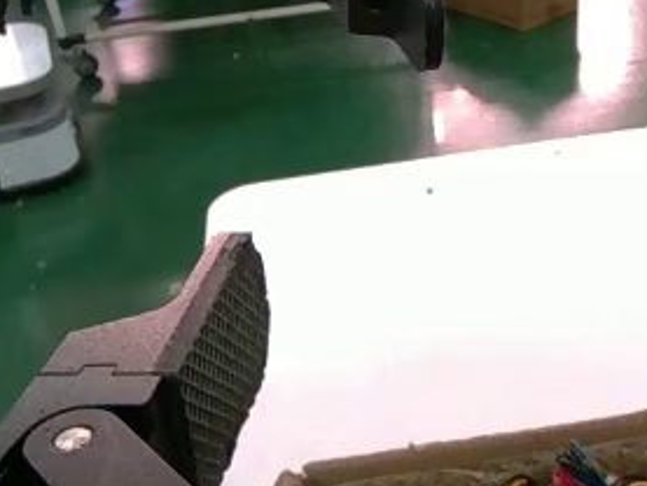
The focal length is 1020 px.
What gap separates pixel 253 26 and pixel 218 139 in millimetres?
654

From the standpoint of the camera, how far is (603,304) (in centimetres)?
80.1

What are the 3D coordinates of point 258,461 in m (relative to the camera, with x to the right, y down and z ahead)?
(-0.041, 0.149, 0.723)

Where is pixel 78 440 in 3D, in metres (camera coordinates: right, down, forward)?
(-0.023, 0.019, 0.105)

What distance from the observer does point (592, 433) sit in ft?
1.251

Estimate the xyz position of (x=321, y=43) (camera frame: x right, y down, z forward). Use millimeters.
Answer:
(3, -536, 2768)

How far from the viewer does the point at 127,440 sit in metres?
0.104

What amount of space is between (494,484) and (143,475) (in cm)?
30.4

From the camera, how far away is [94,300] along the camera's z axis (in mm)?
1929

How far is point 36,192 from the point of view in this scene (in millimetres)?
2276

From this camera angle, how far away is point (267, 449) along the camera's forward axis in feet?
2.398

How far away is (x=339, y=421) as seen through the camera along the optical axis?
74.3 centimetres

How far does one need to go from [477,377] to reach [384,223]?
227mm

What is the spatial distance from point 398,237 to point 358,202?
7.4 cm

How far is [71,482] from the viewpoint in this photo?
0.099 m

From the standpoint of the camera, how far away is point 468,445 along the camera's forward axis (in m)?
0.386
